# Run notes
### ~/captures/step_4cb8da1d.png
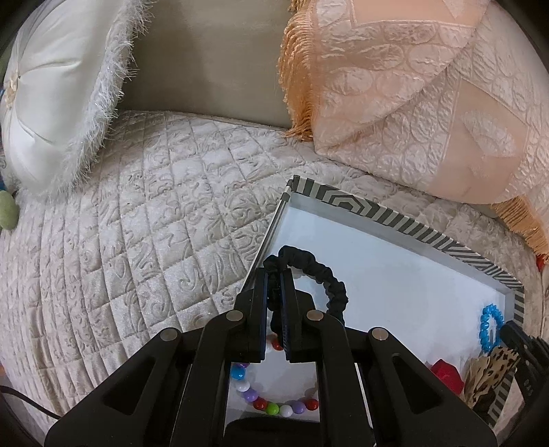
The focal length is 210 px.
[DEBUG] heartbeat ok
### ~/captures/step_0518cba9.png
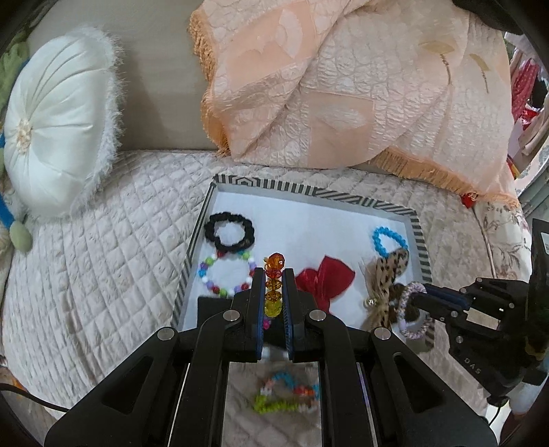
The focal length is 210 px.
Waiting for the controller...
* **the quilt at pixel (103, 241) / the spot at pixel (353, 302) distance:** 38.4 cm
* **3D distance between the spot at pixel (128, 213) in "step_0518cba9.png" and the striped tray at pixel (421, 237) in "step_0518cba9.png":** 47.6 cm
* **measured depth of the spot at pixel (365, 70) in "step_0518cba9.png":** 23.3 cm
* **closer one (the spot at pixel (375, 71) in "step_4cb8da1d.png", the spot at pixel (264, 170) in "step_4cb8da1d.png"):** the spot at pixel (375, 71) in "step_4cb8da1d.png"
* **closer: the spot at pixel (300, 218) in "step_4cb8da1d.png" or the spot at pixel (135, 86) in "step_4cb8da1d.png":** the spot at pixel (300, 218) in "step_4cb8da1d.png"
